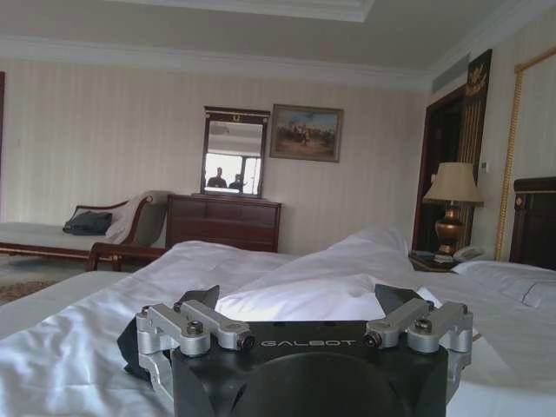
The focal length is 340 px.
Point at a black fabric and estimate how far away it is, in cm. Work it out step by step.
Position in the image: (89, 223)
Opposite edges: (66, 223), (110, 223)
Apparent size = 110 - 66 = 44 px
Real size ~ 43.1 cm
Distance from the camera = focal length * real size / apparent size = 340 * 43.1 / 44 = 333.0 cm
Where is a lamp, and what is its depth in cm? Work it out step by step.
Position in the image: (454, 186)
Opposite edges: (437, 232), (470, 164)
Apparent size = sqrt((470 - 437)**2 + (232 - 164)**2) = 76 px
Real size ~ 57.9 cm
Distance from the camera = focal length * real size / apparent size = 340 * 57.9 / 76 = 259.0 cm
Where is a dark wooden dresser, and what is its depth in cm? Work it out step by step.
Position in the image: (244, 223)
Opposite edges: (167, 220), (279, 224)
Apparent size = sqrt((279 - 167)**2 + (224 - 220)**2) = 112 px
Real size ~ 114.4 cm
Distance from the camera = focal length * real size / apparent size = 340 * 114.4 / 112 = 347.3 cm
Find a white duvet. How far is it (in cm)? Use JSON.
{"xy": [61, 365], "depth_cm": 60.8}
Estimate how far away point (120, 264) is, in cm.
326.4
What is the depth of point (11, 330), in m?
1.091
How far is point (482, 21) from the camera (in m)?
2.756
